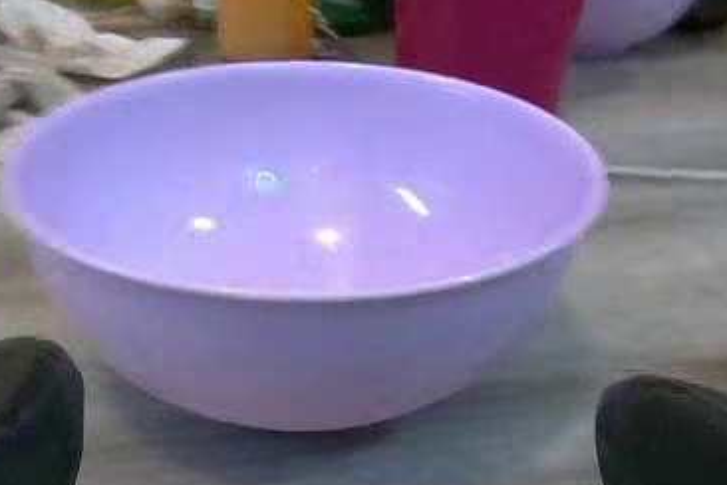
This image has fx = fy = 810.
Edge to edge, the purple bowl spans 0.105 meters.
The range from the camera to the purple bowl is 0.239 meters.
